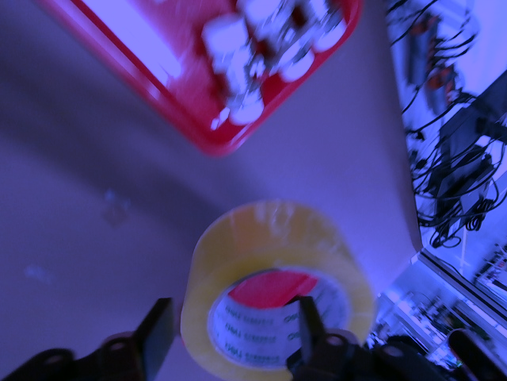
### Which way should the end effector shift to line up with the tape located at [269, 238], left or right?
Right

